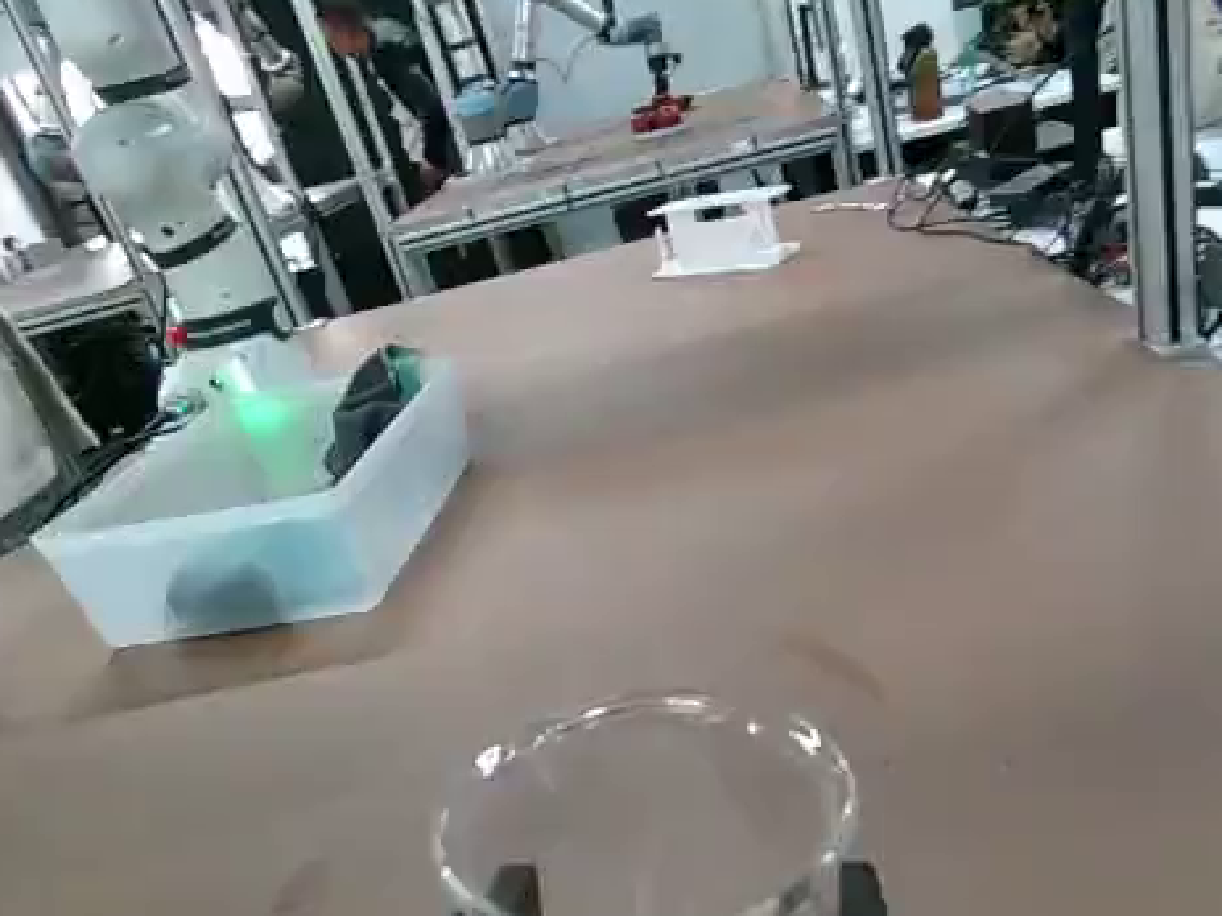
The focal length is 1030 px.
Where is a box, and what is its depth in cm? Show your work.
Position in the image: (223, 531)
Endpoints: (41, 550), (460, 474)
Apparent size = √((460 − 41)² + (550 − 474)²) = 426 px
Actual size ≈ 33.0 cm
Depth = focal length × actual size ÷ apparent size = 1030 × 33.0 ÷ 426 = 79.8 cm
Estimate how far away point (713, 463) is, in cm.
86.8
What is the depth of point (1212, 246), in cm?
92.4
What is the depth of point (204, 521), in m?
0.723
